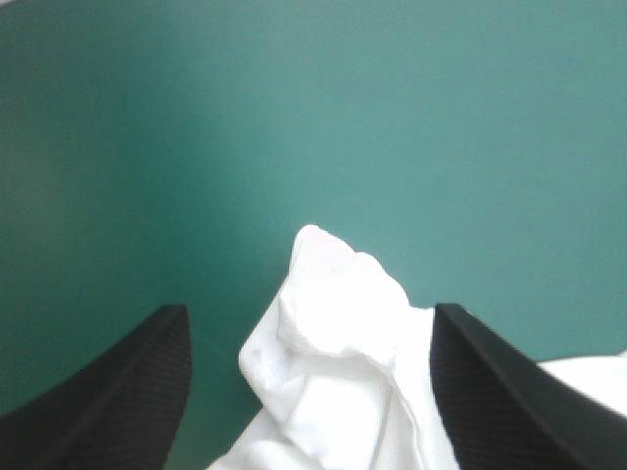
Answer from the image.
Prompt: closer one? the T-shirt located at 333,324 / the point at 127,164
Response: The T-shirt located at 333,324

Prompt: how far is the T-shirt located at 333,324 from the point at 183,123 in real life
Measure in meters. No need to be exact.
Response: ~0.14 m

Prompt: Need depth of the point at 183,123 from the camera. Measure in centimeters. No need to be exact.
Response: ~28 cm

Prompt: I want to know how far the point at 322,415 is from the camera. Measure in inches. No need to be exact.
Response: ~9 in

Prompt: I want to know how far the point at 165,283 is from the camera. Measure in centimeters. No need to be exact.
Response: ~26 cm

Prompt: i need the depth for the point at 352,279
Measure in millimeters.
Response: ~246 mm

